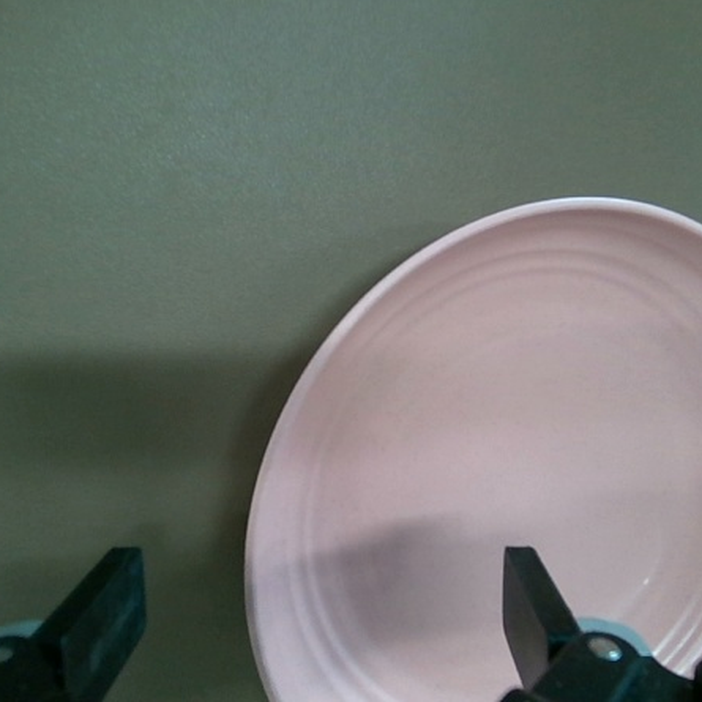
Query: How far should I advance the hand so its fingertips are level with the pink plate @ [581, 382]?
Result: Around 1.7 in to go.
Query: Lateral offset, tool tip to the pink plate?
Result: 3.3 in right to line up with the pink plate.
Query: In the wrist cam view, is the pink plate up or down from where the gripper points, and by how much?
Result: You need 1.6 in up.
